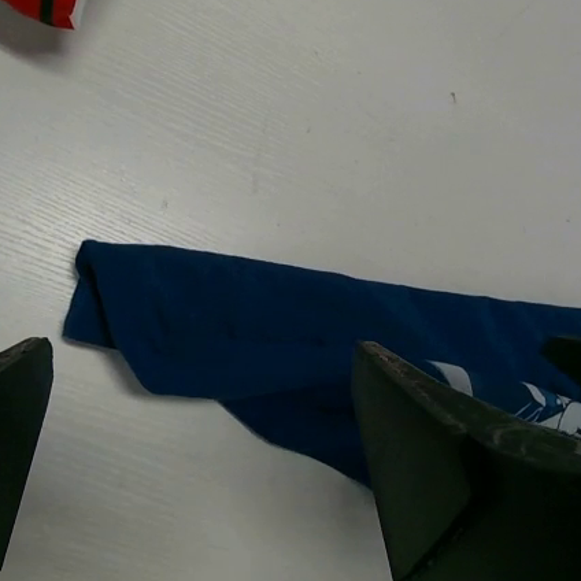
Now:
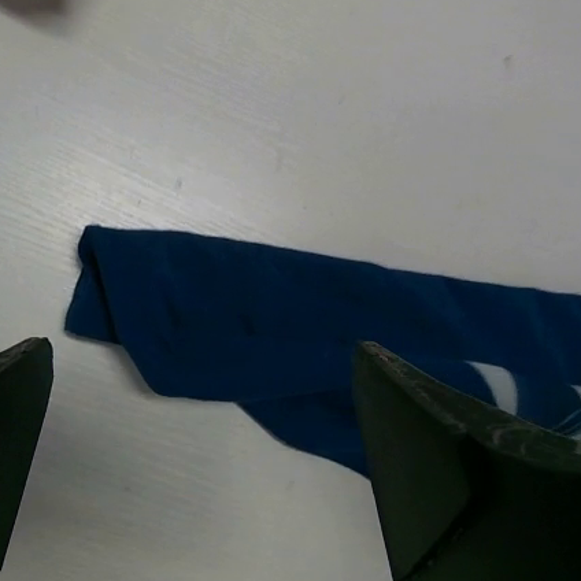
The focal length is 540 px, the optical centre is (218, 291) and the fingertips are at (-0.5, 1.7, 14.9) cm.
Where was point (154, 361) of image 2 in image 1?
[147, 362]
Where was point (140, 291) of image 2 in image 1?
[132, 299]
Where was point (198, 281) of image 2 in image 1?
[184, 290]
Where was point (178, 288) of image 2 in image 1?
[167, 297]
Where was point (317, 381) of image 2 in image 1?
[293, 379]
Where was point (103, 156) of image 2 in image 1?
[96, 180]
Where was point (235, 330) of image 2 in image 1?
[219, 335]
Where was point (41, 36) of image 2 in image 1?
[41, 73]
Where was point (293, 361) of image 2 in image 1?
[272, 361]
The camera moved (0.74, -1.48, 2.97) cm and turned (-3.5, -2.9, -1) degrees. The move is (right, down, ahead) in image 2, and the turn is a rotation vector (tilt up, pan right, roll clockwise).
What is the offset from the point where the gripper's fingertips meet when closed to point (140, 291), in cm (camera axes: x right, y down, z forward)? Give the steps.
Same point in image 1: (132, 299)
Lens distortion: small
Without the rotation = (132, 299) rotated by (3.5, 2.9, 1) degrees = (160, 265)
Disparity in y = 265 - 291 = -26 px
Pixels from centre = 265 - 291 = -26 px
Depth = (focal length · move down - pixels from centre · move ahead) / disparity = (540 · (-1.48) - (-26) · 2.97) / (-26) = (-799.2 - (-77.22)) / (-26) = -721.98 / (-26) = 27.8 cm
Right of the camera = (x - centre x) · depth / focal length = (140 - 218) · 27.8 / 540 = -4.0 cm
Down from the camera = (y - centre y) · depth / focal length = (291 - 291) · 27.8 / 540 = 0.0 cm
Offset = (right, down, depth) - fingertips = (-4.0, 0.0, 27.8) - (-0.5, 1.7, 14.9) = (-3.5, -1.7, 12.9) cm
Would closing now pinch that exact spot? no
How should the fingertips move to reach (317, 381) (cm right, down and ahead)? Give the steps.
Same point in image 1: (293, 379)
Lens distortion: small
Without the rotation = (293, 379) rotated by (3.5, 2.9, 1) degrees = (319, 348)
Disparity in y = 348 - 381 = -33 px
Pixels from centre = 348 - 291 = 57 px
Depth = (focal length · move down - pixels from centre · move ahead) / disparity = (540 · (-1.48) - 57 · 2.97) / (-33) = (-799.2 - 169.29) / (-33) = -968.49 / (-33) = 29.3 cm
Right of the camera = (x - centre x) · depth / focal length = (317 - 218) · 29.3 / 540 = 5.4 cm
Down from the camera = (y - centre y) · depth / focal length = (381 - 291) · 29.3 / 540 = 4.9 cm
Offset = (right, down, depth) - fingertips = (5.4, 4.9, 29.3) - (-0.5, 1.7, 14.9) = (5.9, 3.2, 14.4) cm
Would closing now pinch that exact spot? no
